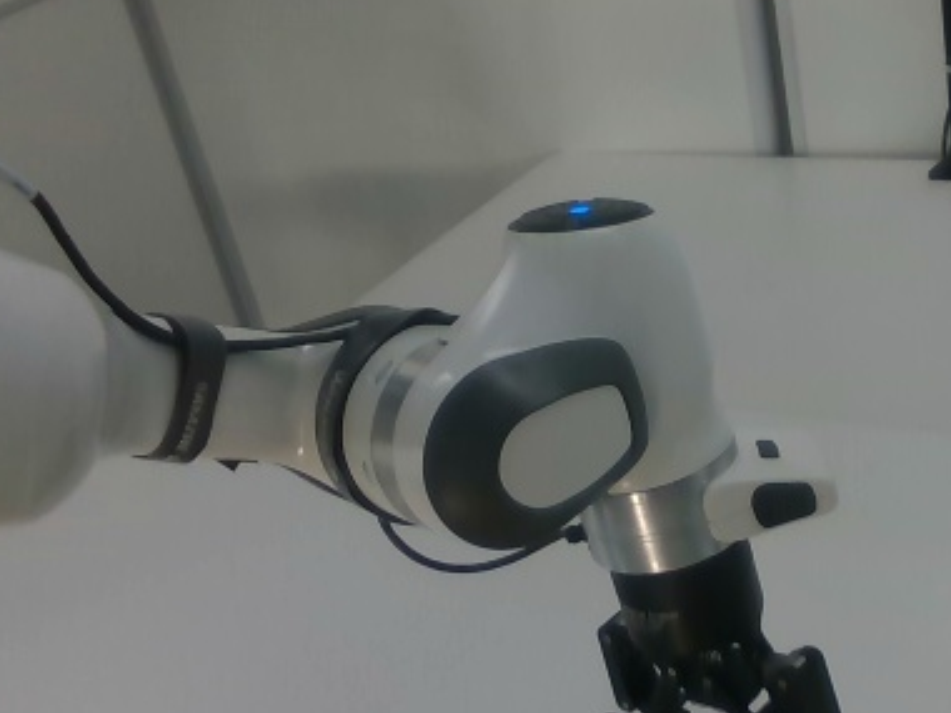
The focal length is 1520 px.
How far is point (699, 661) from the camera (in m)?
0.806
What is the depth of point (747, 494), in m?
0.739
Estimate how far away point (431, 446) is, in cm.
64.2
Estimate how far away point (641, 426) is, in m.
0.696
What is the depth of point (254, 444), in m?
0.705
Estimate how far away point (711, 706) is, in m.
0.820
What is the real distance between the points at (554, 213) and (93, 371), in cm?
23.0
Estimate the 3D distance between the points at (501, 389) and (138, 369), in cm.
15.5
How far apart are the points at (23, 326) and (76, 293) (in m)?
0.038
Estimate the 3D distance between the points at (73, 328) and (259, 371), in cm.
16.8
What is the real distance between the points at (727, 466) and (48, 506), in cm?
32.3
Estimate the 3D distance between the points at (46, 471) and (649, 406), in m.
0.277
